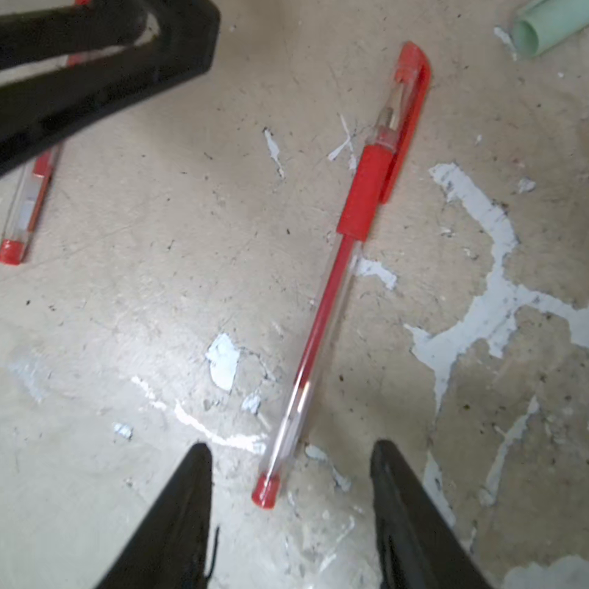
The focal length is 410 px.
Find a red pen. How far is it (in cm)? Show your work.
Location: (389, 142)
Endpoints: (253, 501), (422, 52)
Size in pixels = sqrt((422 - 253)**2 + (501 - 52)**2) = 480 px
Real size ~ 15.3 cm
Depth = focal length * real size / size in pixels = 410 * 15.3 / 480 = 13.1 cm
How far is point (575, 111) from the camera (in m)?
0.14
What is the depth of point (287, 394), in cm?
13.8
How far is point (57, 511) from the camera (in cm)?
14.4
